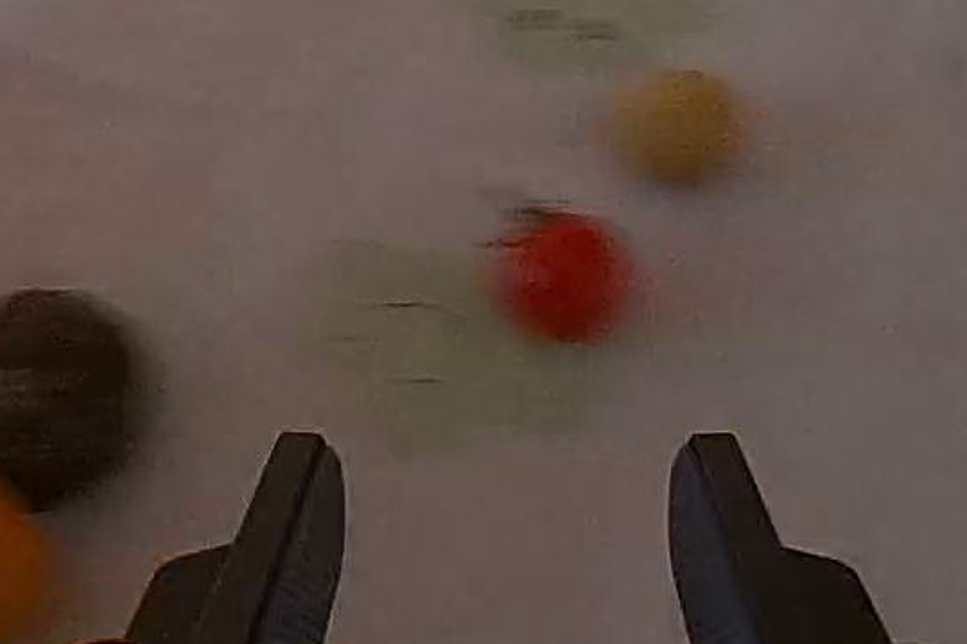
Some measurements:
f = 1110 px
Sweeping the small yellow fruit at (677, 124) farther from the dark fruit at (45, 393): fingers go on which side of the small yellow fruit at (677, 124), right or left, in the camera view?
left
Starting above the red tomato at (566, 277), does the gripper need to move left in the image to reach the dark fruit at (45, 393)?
yes
